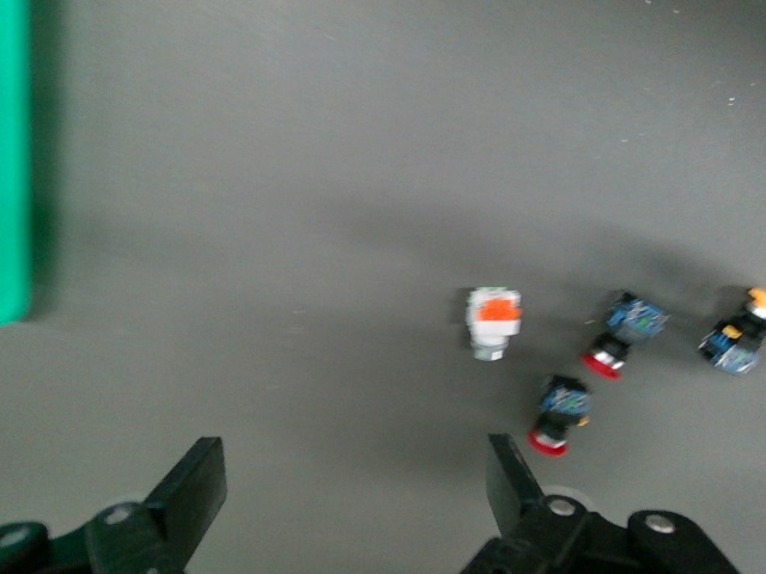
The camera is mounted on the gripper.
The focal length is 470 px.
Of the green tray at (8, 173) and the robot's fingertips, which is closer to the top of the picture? the green tray at (8, 173)
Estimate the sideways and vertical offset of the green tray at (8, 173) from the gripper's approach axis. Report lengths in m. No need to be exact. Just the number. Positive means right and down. (-0.26, -0.13)
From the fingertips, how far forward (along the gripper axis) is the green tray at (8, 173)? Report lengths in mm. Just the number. 178
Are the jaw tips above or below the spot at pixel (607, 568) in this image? above
